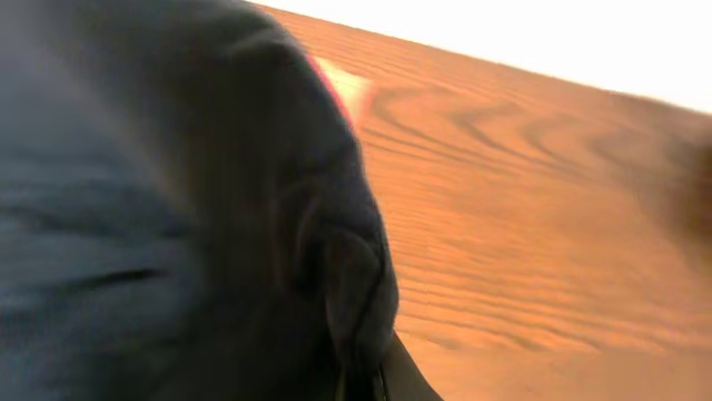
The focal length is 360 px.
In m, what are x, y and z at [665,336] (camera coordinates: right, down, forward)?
(0.353, 0.156, 0.411)

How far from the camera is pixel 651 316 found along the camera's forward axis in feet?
1.362

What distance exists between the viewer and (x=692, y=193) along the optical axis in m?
0.504

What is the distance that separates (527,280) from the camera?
385mm

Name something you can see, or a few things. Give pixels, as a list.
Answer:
- dark garment [167, 223]

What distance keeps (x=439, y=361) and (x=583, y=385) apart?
162 millimetres

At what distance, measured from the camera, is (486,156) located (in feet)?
1.386

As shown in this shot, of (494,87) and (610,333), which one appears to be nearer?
(610,333)

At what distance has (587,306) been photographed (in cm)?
39.5

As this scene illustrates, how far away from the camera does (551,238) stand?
1.347ft

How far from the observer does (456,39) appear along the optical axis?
448mm

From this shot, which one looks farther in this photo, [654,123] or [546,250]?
[654,123]

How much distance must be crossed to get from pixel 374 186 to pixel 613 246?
307mm

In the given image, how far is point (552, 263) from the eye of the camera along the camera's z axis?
0.400 m

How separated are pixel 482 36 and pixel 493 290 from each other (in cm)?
30.3

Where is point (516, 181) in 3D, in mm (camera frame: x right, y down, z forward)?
(185, -24, 423)

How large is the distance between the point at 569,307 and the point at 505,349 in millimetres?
95
